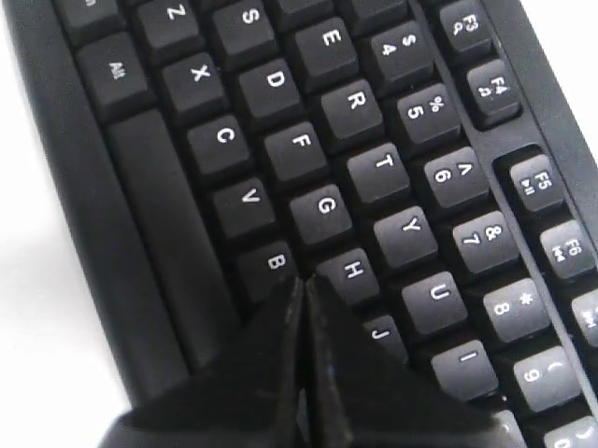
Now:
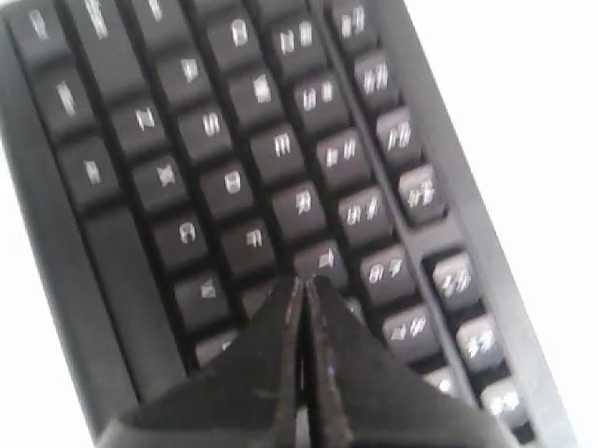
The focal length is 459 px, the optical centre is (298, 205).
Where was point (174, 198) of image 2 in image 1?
[211, 99]
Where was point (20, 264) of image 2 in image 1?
[35, 188]
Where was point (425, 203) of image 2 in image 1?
[496, 101]
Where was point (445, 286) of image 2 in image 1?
[522, 191]
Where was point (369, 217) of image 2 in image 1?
[433, 117]
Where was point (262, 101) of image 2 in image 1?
out of view
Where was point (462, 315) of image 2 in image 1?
[542, 223]
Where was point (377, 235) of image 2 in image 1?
[442, 140]
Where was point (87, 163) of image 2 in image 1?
[111, 63]
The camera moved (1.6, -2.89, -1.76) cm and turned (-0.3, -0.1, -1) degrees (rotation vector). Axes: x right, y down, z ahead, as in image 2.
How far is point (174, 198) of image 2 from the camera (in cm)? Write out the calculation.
Same point in image 1: (211, 99)
Lens distortion: small
With the camera's turn undone = (211, 99) rotated by (0.3, 0.1, 1) degrees = (214, 95)
Shift in y = 95 - 198 = -103 px
Pixels from centre = 95 - 205 = -110 px
Depth = (focal length × move down - pixels from centre × move ahead) / shift = (459 × (-2.89) - (-110) × (-1.76)) / (-103) = (-1326.51 - 193.6) / (-103) = -1520.11 / (-103) = 14.8 cm
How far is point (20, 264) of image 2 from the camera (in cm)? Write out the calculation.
Same point in image 1: (35, 188)
Lens distortion: small
With the camera's turn undone = (35, 188) rotated by (0.3, 0.1, 1) degrees = (36, 181)
Shift in y = 181 - 264 = -83 px
Pixels from centre = 181 - 205 = -24 px
Depth = (focal length × move down - pixels from centre × move ahead) / shift = (459 × (-2.89) - (-24) × (-1.76)) / (-83) = (-1326.51 - 42.24) / (-83) = -1368.75 / (-83) = 16.5 cm
